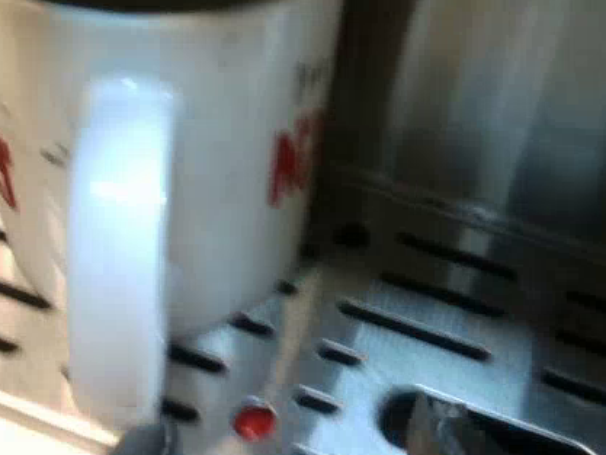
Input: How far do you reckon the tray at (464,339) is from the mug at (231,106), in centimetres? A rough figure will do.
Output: Straight line: 10 centimetres.
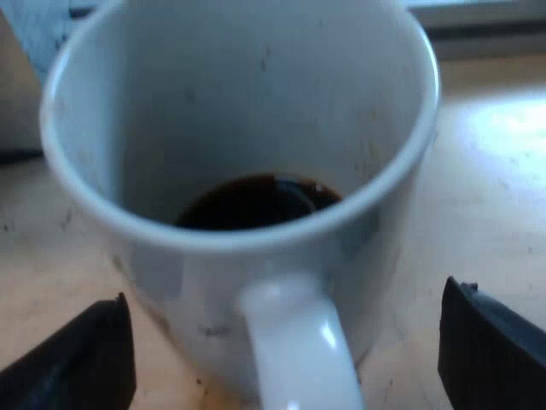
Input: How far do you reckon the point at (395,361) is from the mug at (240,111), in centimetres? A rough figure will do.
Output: Straight line: 10 centimetres.
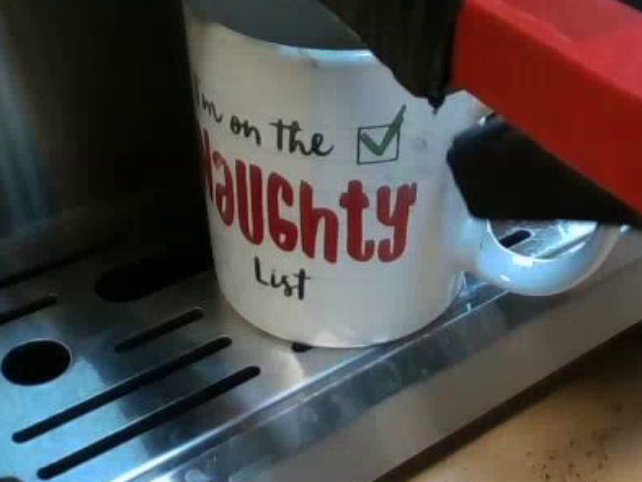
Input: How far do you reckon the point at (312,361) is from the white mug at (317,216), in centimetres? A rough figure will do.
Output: Straight line: 5 centimetres.
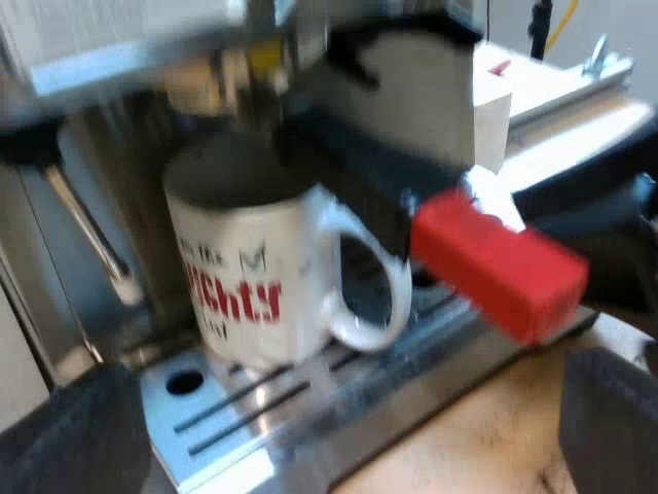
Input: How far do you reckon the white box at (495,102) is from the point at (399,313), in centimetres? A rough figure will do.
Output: Straight line: 28 centimetres.
